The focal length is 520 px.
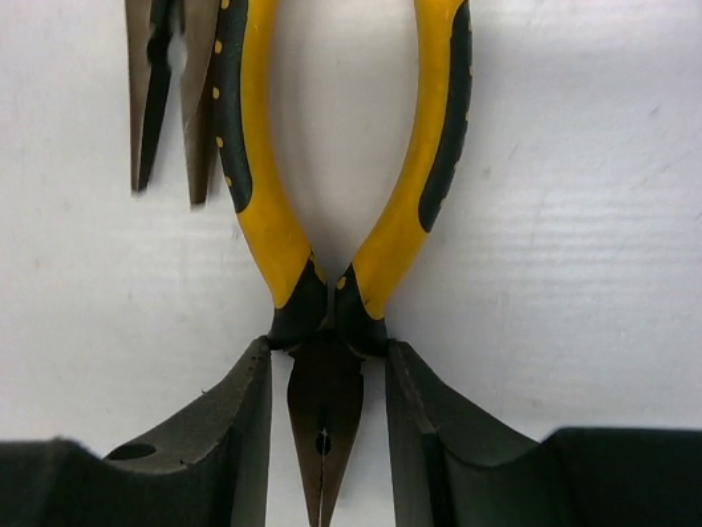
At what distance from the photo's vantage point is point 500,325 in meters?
0.145

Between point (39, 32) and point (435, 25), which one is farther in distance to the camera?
point (39, 32)

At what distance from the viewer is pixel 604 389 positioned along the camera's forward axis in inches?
5.82

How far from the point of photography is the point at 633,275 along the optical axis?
13.6cm

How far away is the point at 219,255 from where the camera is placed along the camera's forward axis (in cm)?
14.7

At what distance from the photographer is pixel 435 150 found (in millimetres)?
117

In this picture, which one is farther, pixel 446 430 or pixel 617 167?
pixel 617 167

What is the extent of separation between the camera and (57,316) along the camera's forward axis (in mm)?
160

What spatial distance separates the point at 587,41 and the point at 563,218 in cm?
4.1

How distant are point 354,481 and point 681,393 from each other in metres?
0.100

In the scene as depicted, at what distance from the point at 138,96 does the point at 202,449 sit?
0.305 feet

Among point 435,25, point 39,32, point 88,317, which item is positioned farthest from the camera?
point 88,317

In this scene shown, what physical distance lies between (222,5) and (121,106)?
0.140 ft

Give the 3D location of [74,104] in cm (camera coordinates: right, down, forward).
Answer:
(-7.3, -4.2, 13.6)

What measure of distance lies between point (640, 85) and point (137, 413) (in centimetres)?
17.1

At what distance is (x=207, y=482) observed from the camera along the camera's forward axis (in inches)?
2.58

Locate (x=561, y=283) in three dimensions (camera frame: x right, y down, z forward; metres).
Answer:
(0.055, 0.005, 0.139)

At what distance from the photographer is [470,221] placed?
13.6 centimetres

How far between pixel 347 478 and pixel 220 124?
0.118 metres

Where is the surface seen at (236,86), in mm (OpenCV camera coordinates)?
(-25, -39, 114)

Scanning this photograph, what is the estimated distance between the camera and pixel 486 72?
0.123 meters

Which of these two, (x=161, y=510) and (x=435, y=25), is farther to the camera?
(x=435, y=25)

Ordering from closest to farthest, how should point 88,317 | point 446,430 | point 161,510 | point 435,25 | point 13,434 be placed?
point 161,510 < point 446,430 < point 435,25 < point 88,317 < point 13,434
